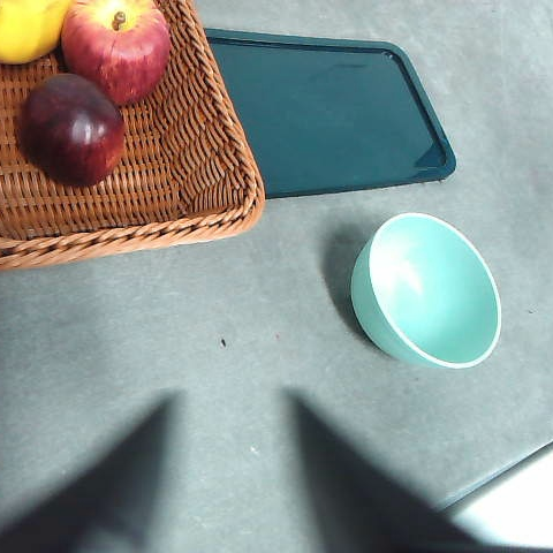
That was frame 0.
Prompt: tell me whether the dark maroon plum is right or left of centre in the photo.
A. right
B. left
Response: B

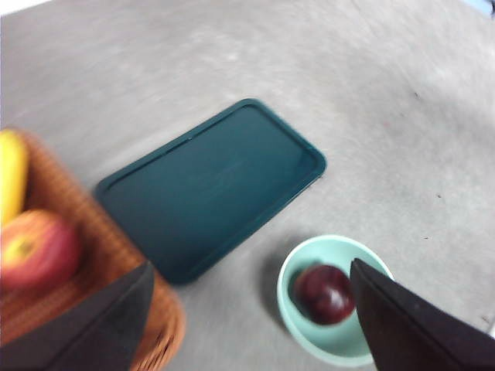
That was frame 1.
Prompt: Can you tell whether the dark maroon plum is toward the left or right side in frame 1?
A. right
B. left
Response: A

